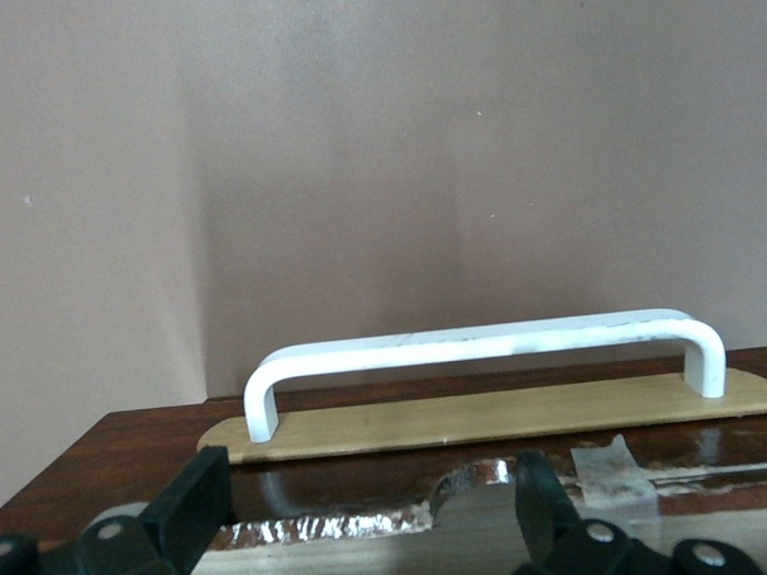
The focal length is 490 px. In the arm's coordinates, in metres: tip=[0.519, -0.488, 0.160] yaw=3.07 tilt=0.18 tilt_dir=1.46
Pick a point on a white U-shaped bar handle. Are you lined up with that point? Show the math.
White U-shaped bar handle: pixel (639, 326)
Where the gripper would land: (379, 405)
Gap right in the image ≈ 0.107 m
Gap up in the image ≈ 0.035 m
Image right, in the arm's axes = (cos(yaw), sin(yaw)) = (cos(3.07), sin(3.07)) = (-0.997, 0.072)
Image up, in the arm's axes = (-sin(yaw), cos(yaw)) = (-0.072, -0.997)
Move = gap right × image right + gap up × image up = 0.107 × (-0.997, 0.072) + 0.035 × (-0.072, -0.997) = (-0.109, -0.027) m
Goal = tip + move = (0.519, -0.488) + (-0.109, -0.027) = (0.410, -0.515) m
Length of the move = √((-0.109)² + (-0.027)²) = 0.112 m
Lined up (within 0.02 m)? 0.112 ≥ 0.02, so no
